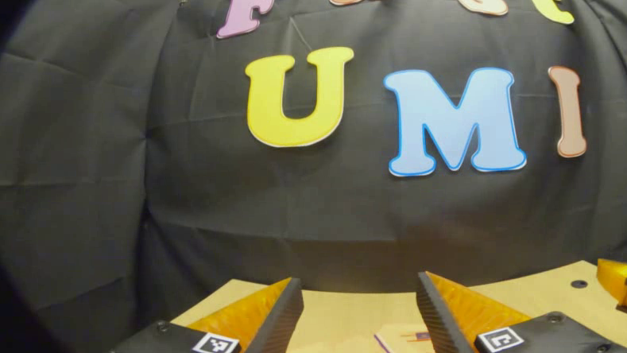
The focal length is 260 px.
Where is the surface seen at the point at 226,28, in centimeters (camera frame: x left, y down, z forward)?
(41.8, -71.8, 89.3)

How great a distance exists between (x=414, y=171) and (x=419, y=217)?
13.4 cm

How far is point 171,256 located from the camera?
824 mm

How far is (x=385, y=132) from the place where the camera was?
0.63m

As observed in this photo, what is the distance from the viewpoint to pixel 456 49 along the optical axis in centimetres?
59.9

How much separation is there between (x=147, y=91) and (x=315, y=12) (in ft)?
2.65

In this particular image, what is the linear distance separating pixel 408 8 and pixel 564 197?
0.88 m

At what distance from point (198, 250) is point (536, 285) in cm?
104.2

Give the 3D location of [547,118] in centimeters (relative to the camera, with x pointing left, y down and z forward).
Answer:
(-65.8, -18.5, 47.3)

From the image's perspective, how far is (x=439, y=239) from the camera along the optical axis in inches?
22.42

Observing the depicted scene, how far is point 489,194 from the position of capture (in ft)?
1.76

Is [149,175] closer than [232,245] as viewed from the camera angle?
No

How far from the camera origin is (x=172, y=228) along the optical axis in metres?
0.81

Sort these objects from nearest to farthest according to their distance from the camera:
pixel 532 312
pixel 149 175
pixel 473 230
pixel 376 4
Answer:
1. pixel 532 312
2. pixel 473 230
3. pixel 376 4
4. pixel 149 175

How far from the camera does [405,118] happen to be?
620 mm

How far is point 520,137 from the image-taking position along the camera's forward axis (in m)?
0.51

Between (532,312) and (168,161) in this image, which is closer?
(532,312)
